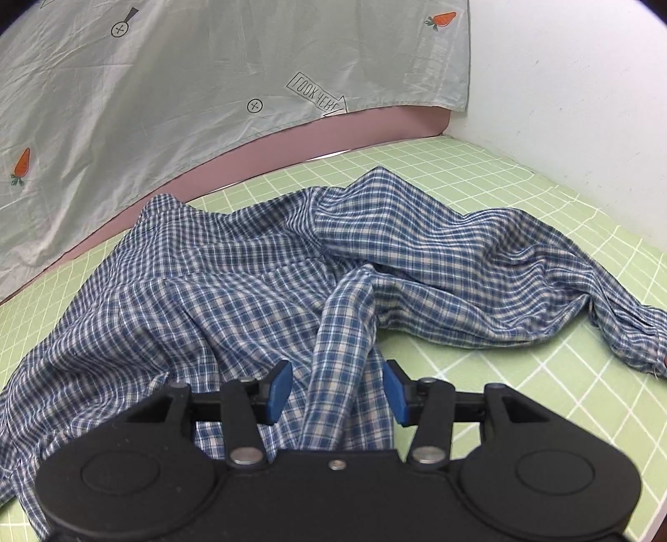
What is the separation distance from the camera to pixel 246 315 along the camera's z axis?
9.08 inches

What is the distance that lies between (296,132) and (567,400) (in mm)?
562

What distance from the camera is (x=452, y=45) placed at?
450 mm

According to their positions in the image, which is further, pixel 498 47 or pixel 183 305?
pixel 498 47

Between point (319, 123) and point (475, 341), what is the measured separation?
19.13 inches

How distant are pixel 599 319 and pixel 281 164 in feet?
1.748

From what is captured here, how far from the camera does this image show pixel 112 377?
0.202 m

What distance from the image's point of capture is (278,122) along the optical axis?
19.49 inches

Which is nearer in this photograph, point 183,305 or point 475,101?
point 183,305

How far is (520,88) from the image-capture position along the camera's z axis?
403 mm

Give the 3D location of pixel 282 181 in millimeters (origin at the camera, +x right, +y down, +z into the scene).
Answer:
(-97, -179, 483)

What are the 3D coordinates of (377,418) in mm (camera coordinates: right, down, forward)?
(22, 79, 183)

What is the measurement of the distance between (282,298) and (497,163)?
494 mm

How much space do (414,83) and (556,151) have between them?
0.322 metres

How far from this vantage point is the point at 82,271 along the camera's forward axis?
367mm

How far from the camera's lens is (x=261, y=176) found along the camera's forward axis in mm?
511

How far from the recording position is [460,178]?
17.95 inches

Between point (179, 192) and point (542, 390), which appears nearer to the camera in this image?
point (542, 390)

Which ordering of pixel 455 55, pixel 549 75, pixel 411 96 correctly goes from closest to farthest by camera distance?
pixel 549 75 → pixel 455 55 → pixel 411 96

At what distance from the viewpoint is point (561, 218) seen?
1.204 feet

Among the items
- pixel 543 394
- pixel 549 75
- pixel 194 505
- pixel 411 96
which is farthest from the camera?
pixel 411 96

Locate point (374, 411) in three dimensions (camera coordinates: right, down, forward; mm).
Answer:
(21, 76, 186)
